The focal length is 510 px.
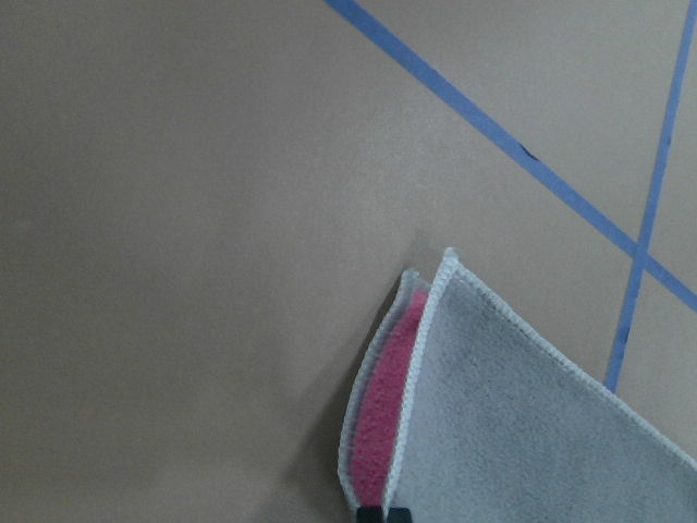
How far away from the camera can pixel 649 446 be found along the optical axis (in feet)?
0.861

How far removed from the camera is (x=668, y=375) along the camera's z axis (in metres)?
0.286

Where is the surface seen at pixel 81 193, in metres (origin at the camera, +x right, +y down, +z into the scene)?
(-0.084, -0.022, 0.158)

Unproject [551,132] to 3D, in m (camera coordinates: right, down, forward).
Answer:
(0.105, -0.068, 0.262)

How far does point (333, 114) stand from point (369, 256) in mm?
59

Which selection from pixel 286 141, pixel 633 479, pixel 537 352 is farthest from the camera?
pixel 633 479

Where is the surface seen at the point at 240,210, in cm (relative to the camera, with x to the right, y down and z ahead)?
(-3.9, -1.9, 18.1)

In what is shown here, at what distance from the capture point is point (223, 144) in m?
0.181

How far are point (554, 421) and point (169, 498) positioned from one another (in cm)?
16.8

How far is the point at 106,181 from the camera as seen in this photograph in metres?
0.162

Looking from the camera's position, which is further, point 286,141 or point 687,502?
point 687,502

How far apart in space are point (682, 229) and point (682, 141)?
58 millimetres

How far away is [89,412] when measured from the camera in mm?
154

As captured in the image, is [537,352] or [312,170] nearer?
[312,170]

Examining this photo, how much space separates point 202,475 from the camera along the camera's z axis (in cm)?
16.7

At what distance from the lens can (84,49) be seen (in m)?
0.162

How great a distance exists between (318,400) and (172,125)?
0.363 ft

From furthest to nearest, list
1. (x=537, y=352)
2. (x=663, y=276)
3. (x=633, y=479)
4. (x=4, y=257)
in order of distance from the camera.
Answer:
1. (x=663, y=276)
2. (x=633, y=479)
3. (x=537, y=352)
4. (x=4, y=257)

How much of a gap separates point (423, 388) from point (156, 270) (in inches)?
4.36

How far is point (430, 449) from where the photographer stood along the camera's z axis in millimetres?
202

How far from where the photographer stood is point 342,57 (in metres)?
0.208

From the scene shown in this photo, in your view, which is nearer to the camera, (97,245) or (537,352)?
(97,245)
